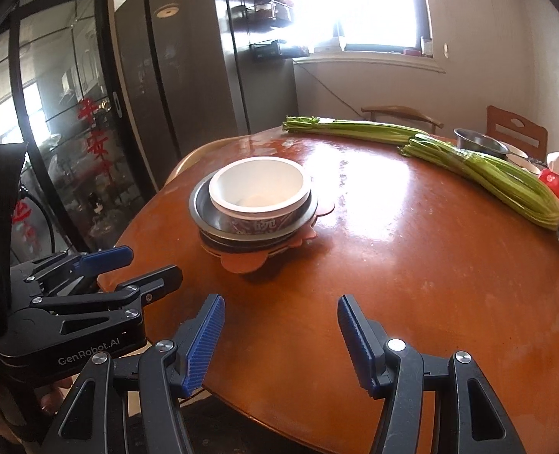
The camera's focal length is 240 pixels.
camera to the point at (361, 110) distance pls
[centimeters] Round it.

Approx. 123 centimeters.

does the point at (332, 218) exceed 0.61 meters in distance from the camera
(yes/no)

No.

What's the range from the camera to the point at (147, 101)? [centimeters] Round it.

Approx. 112 centimeters.

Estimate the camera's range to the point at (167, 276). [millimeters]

Approx. 145 millimeters.

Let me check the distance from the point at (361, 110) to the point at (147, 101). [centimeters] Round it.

Approx. 128 centimeters.

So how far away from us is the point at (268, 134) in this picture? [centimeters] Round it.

Approx. 69 centimeters.

